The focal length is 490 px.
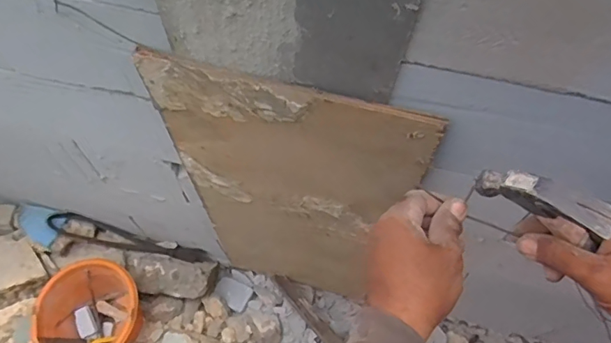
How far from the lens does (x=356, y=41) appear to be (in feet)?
1.657

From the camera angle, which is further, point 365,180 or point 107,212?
point 107,212

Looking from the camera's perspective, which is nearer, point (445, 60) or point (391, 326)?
point (391, 326)

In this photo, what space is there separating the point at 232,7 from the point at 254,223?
0.638m

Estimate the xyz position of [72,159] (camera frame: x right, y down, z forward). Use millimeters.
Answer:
(-486, -24, 1017)

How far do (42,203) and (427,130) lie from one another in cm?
123.2

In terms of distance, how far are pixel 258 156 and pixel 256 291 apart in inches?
31.00

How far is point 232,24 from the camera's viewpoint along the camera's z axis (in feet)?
1.739

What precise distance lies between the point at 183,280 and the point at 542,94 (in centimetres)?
107.1

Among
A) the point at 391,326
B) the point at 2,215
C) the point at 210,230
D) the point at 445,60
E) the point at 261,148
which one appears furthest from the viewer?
the point at 2,215

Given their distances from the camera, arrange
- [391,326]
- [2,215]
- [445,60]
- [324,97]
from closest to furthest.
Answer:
1. [391,326]
2. [445,60]
3. [324,97]
4. [2,215]

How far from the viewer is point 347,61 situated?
1.763 feet

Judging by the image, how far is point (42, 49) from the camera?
2.278ft

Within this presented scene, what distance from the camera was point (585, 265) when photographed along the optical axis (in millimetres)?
384

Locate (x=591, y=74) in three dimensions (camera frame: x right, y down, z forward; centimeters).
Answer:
(27.3, -9.3, 46.5)

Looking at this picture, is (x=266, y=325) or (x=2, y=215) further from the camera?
(x=2, y=215)

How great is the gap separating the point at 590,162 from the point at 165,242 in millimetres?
1167

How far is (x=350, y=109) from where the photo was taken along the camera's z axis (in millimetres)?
583

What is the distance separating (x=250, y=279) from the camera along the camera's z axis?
1.489 m

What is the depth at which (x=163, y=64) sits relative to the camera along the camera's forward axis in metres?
0.621

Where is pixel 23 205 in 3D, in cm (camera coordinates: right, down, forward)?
(-83.8, 10.0, 145.0)

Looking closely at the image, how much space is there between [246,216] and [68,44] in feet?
1.653

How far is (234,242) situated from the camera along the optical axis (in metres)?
1.285
